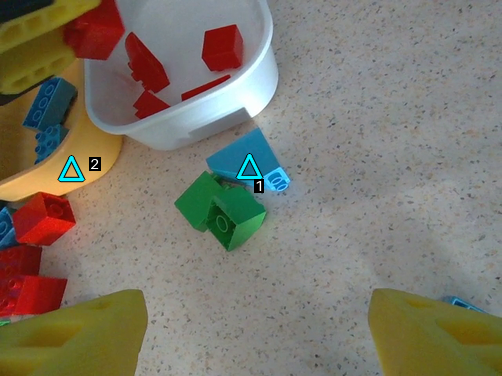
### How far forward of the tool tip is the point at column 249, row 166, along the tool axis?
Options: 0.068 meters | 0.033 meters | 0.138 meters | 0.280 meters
0.138 meters

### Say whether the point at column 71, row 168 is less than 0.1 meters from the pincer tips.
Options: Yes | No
No

